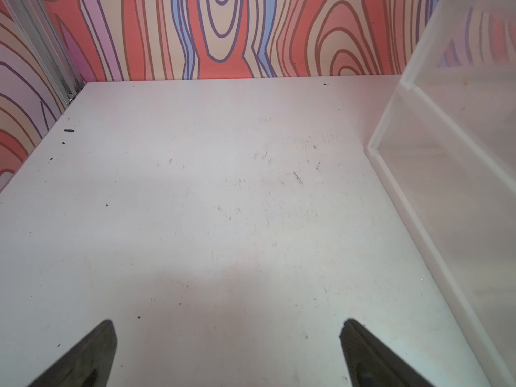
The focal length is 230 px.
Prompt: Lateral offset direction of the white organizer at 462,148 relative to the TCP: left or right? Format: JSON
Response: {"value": "right"}

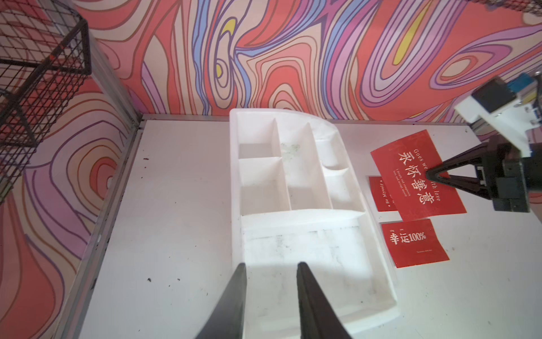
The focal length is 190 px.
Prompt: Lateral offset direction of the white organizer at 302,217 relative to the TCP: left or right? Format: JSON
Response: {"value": "right"}

